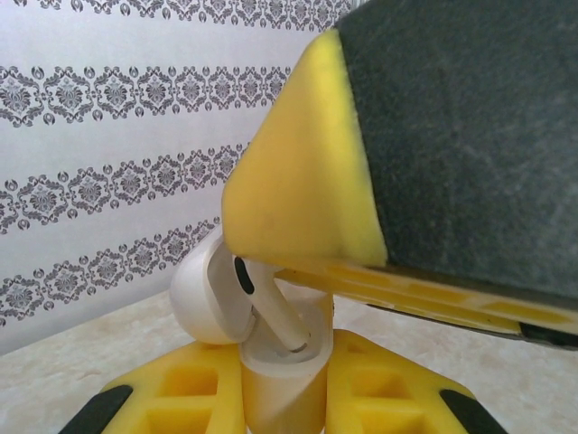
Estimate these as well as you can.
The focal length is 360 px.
Question: How much distance separates the camera from the point at [443, 371]? Roughly is fine. Tell me briefly.
Answer: The point at [443, 371] sits about 47 cm away.

Question: How far back from the lens is the point at [435, 207]? Roughly is fine. Tell me briefly.
Answer: 4 cm or so.

Question: Tell me how far into the scene the point at [368, 384] sits, measured from the camera. Roughly is fine. Tell me briefly.
Answer: The camera is 7 cm from the point at [368, 384].

